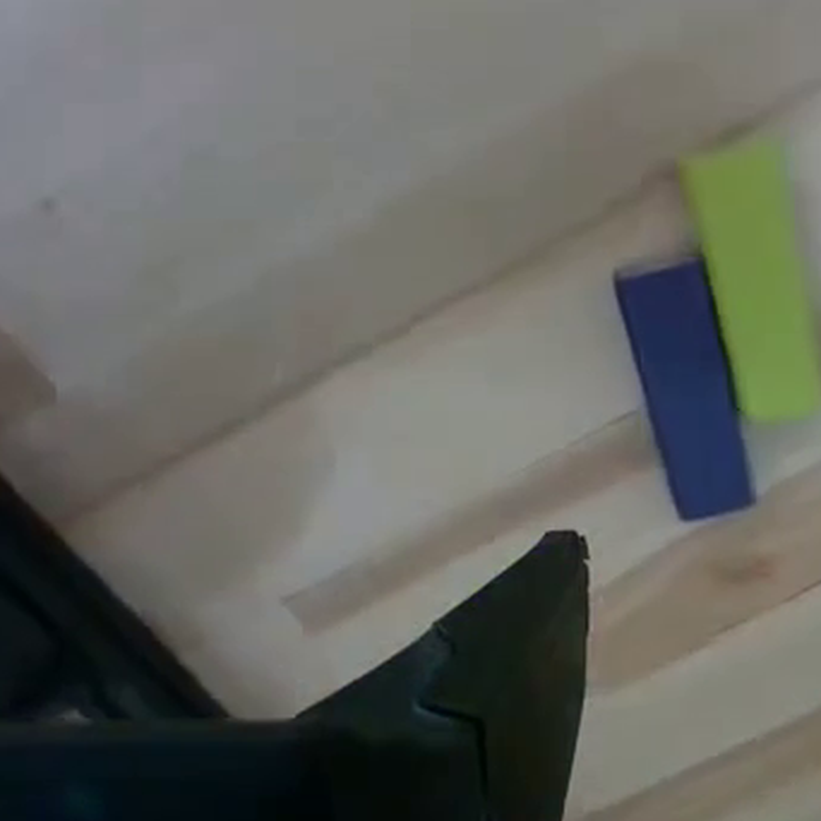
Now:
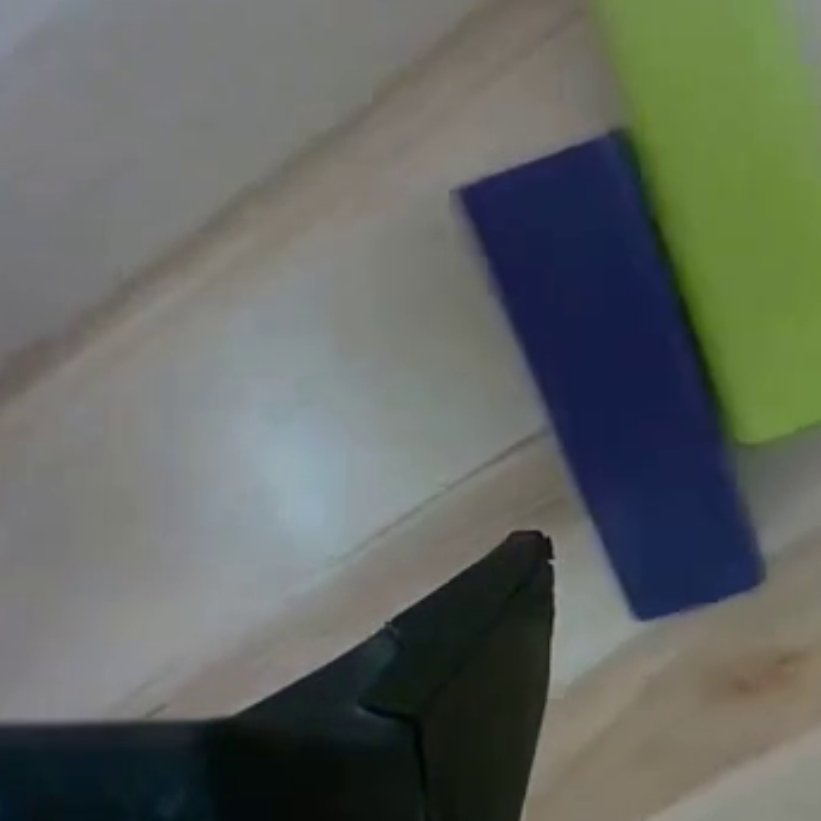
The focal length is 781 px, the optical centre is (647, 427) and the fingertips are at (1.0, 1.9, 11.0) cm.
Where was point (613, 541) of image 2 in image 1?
[673, 472]
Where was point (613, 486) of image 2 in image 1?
[676, 443]
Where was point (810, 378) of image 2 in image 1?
[785, 389]
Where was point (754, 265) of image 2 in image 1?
[760, 327]
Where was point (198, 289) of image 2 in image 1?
[455, 322]
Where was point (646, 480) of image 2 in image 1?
[694, 442]
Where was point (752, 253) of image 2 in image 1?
[759, 321]
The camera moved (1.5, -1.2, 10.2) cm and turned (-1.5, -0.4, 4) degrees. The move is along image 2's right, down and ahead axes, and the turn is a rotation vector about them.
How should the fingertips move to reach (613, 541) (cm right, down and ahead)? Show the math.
Match in image 1: (673, 472)
Lens distortion: small
Without the rotation = (673, 472) rotated by (1.5, 0.4, -4) degrees = (681, 449)
Disparity in y = 449 - 541 = -92 px
Pixels from centre = 449 - 427 = 22 px
Depth = (focal length × move down - pixels from centre × move ahead) / disparity = (781 × (-1.2) - 22 × 10.2) / (-92) = (-937.2 - 224.4) / (-92) = -1161.6 / (-92) = 12.6 cm
Right of the camera = (x - centre x) × depth / focal length = (613 - 647) × 12.6 / 781 = -0.5 cm
Down from the camera = (y - centre y) × depth / focal length = (541 - 427) × 12.6 / 781 = 1.8 cm
From the fingertips = (right, down, depth) - fingertips = (-0.5, 1.8, 12.6) - (1.0, 1.9, 11.0) = (-1.5, -0.1, 1.6) cm
Would the fingertips close on that exact spot? no
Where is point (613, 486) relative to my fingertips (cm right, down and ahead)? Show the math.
Match in image 1: (676, 443)
Lens distortion: small
Without the rotation = (676, 443) rotated by (1.5, 0.4, -4) degrees = (682, 420)
Disparity in x = 682 - 613 = 69 px
Pixels from centre = 682 - 647 = 35 px
Depth = (focal length × move right - pixels from centre × move ahead) / disparity = (781 × 1.5 - 35 × 10.2) / 69 = (1171.5 - 357) / 69 = 814.5 / 69 = 11.8 cm
Right of the camera = (x - centre x) × depth / focal length = (613 - 647) × 11.8 / 781 = -0.5 cm
Down from the camera = (y - centre y) × depth / focal length = (486 - 427) × 11.8 / 781 = 0.9 cm
From the fingertips = (right, down, depth) - fingertips = (-0.5, 0.9, 11.8) - (1.0, 1.9, 11.0) = (-1.5, -1.0, 0.8) cm
Would the fingertips close on that exact spot? maybe
